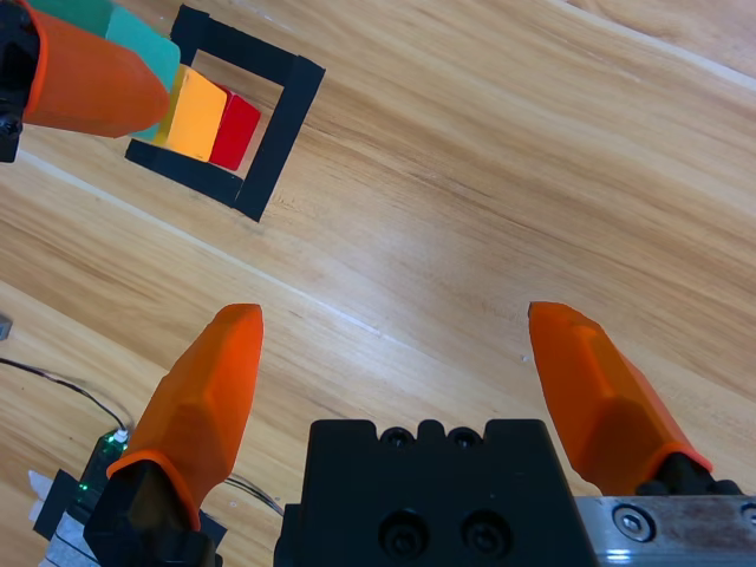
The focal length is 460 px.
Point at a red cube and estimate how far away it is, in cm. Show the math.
Position in the image: (239, 131)
Endpoints: (231, 169), (239, 96)
Apparent span = √((239 - 231)² + (169 - 96)²) = 73 px
Real span ≈ 4.5 cm
Depth = focal length × real span / apparent span = 460 × 4.5 / 73 = 28.4 cm
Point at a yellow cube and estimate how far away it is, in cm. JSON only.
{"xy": [199, 112], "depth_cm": 22.9}
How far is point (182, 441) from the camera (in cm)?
8.8
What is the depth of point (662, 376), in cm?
27.3
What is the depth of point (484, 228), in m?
0.28
